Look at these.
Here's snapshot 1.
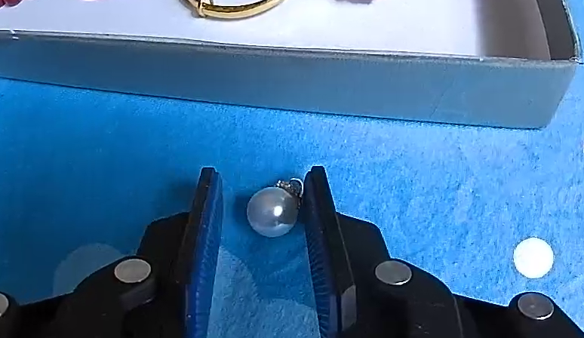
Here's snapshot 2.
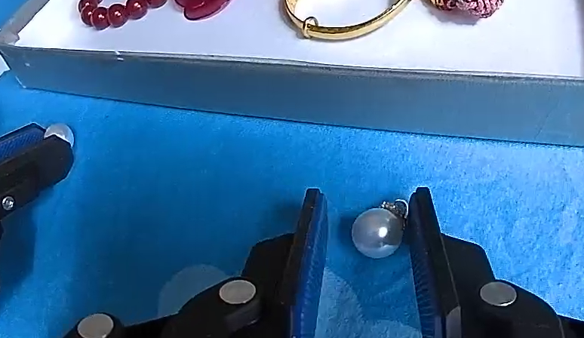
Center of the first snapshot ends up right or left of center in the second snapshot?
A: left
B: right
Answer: B
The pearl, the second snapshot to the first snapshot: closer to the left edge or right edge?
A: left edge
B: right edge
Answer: A
